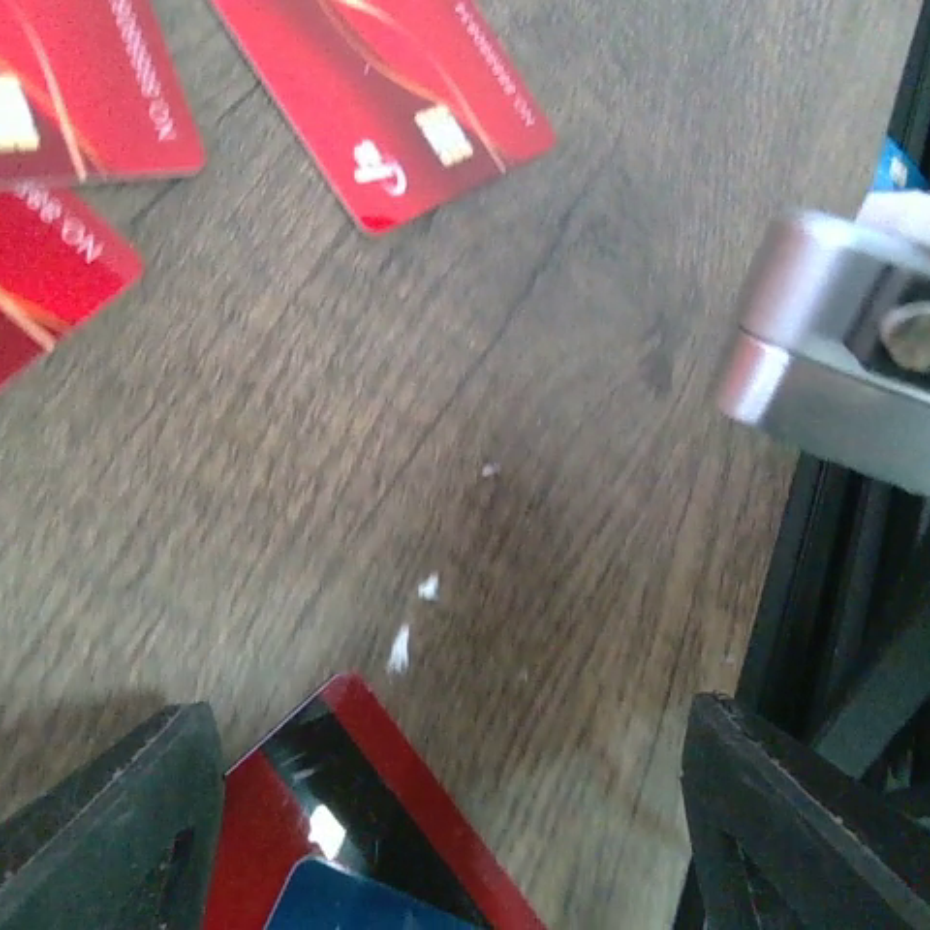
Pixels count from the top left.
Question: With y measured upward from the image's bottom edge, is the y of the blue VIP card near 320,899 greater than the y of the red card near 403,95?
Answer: no

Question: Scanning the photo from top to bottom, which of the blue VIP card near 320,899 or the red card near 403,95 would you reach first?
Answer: the red card

